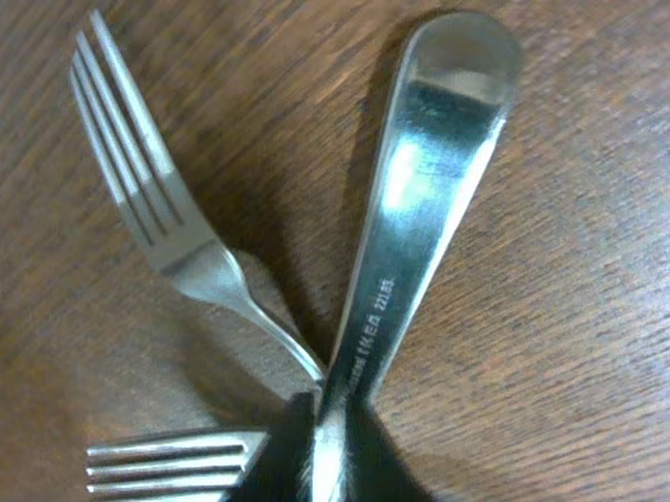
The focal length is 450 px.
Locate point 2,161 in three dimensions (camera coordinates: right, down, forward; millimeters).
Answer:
(-77, -21, 102)

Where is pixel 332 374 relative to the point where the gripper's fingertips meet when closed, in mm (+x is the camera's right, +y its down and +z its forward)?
(2, -9, -2)

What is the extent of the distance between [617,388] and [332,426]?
0.06m

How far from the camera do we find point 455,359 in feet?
0.31

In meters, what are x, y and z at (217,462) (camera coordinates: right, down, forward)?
(-0.031, 0.055, 0.118)

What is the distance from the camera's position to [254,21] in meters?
0.08

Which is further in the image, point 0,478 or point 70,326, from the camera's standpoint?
point 0,478

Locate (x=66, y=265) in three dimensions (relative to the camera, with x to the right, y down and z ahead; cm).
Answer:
(-6.6, 0.4, 10.8)

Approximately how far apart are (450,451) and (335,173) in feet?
0.22

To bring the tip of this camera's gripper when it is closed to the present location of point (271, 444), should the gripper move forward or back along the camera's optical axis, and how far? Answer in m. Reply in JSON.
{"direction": "back", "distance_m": 0.025}

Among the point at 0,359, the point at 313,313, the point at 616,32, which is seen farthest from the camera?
the point at 0,359

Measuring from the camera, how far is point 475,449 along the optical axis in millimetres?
100

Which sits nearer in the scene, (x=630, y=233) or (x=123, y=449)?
(x=630, y=233)

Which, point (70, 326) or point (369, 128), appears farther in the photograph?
point (70, 326)

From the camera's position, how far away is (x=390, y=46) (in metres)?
0.08

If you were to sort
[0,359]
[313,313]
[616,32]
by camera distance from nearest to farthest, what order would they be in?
[616,32] < [313,313] < [0,359]

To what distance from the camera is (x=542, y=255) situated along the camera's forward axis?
8.3 cm

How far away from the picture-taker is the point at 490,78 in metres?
0.07

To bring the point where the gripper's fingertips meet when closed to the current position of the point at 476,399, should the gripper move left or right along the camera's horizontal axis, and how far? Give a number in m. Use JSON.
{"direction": "right", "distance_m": 0.032}

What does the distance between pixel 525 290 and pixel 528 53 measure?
4.2 cm

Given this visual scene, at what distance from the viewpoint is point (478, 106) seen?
72 millimetres

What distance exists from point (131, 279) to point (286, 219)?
1.67 inches

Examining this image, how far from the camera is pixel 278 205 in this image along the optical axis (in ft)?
0.30

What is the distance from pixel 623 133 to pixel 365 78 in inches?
1.70

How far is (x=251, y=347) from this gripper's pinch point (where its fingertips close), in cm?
2.2

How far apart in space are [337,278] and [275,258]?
14 millimetres

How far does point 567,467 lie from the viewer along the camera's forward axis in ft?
0.32
